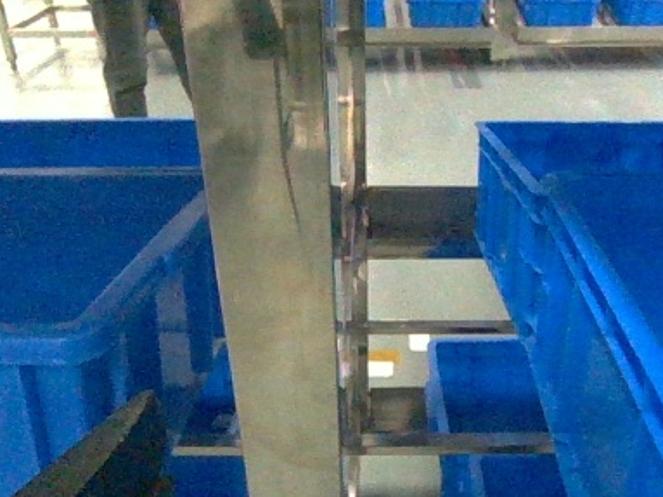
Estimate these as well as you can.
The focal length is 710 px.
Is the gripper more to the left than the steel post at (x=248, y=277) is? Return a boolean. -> false
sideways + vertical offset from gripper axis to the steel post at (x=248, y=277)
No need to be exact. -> left 5 centimetres / down 5 centimetres
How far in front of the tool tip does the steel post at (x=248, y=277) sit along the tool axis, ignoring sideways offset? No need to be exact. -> around 11 centimetres
